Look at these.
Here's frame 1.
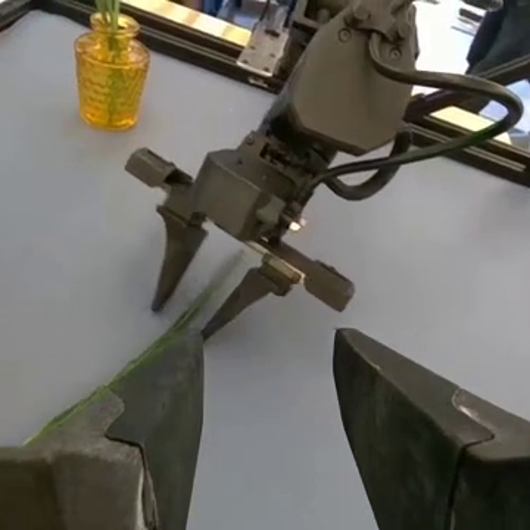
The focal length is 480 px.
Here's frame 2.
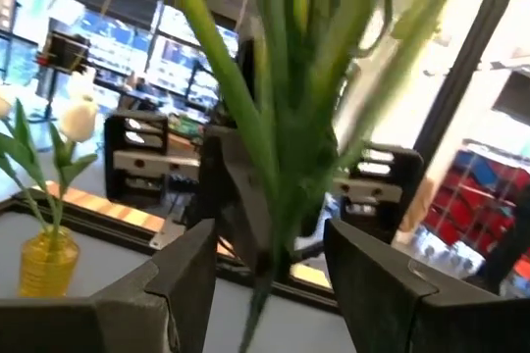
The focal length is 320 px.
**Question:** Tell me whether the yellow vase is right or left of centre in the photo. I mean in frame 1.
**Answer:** left

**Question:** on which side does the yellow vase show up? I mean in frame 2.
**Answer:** left

